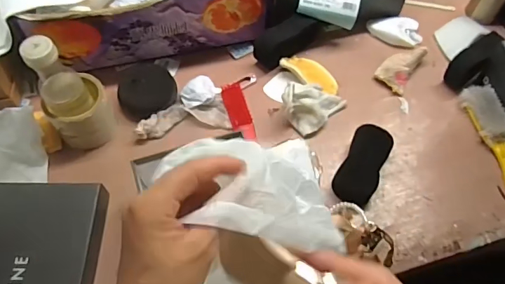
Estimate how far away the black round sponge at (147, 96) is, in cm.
69.5
